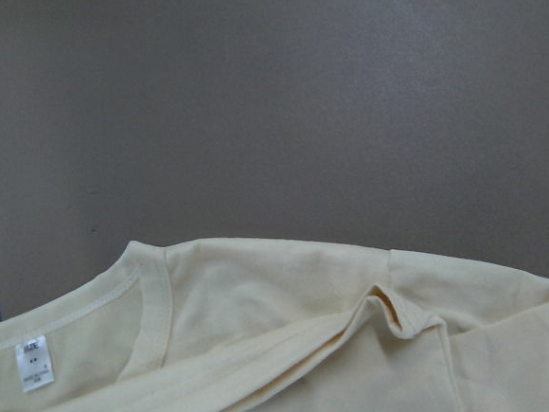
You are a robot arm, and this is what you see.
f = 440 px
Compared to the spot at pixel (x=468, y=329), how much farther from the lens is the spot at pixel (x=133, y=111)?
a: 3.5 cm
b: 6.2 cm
b
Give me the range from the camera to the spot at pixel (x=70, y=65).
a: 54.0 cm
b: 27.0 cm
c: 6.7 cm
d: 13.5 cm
b
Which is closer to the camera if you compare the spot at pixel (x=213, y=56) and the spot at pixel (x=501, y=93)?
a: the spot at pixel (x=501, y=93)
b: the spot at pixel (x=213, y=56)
a
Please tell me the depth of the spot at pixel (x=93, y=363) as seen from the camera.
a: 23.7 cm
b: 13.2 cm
a
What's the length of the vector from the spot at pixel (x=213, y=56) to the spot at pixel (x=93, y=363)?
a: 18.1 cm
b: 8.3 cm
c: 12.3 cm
a
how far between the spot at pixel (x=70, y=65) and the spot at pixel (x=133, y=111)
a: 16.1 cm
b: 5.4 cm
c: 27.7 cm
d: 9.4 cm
b
